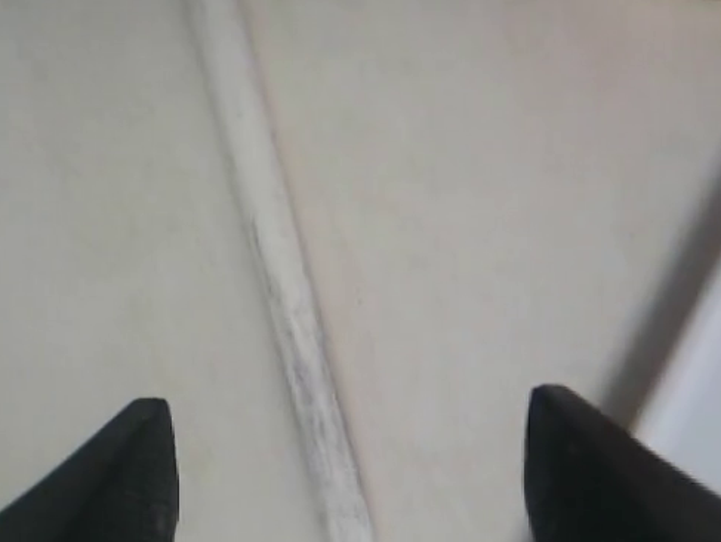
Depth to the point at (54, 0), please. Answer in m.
Looking through the camera, the point at (54, 0) is about 0.201 metres away.

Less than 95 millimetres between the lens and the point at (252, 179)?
No.

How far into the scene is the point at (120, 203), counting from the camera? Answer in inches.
The point at (120, 203) sits 8.0 inches from the camera.

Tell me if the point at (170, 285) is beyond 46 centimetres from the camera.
No.

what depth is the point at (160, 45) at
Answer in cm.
The point at (160, 45) has a depth from the camera of 20.5 centimetres.

